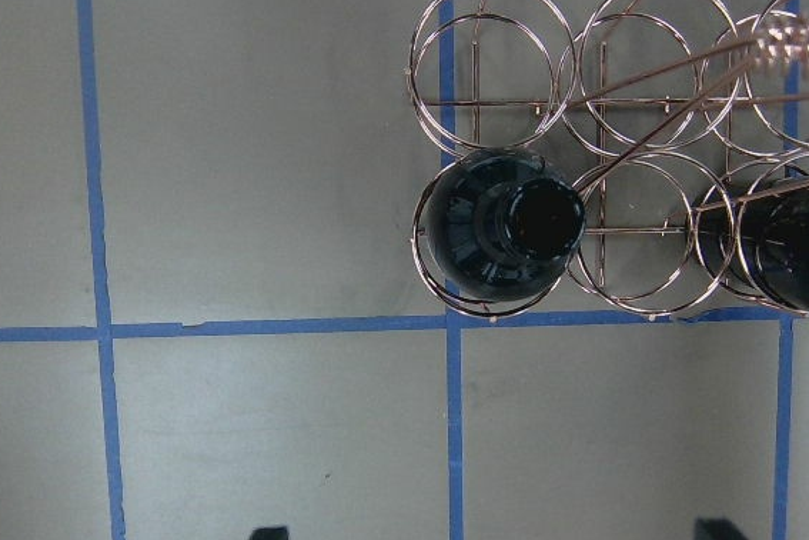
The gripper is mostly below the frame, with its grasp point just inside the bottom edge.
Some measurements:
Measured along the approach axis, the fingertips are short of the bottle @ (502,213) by 5.6 centimetres.
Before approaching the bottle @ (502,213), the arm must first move 0.8 centimetres right and 7.9 centimetres up.
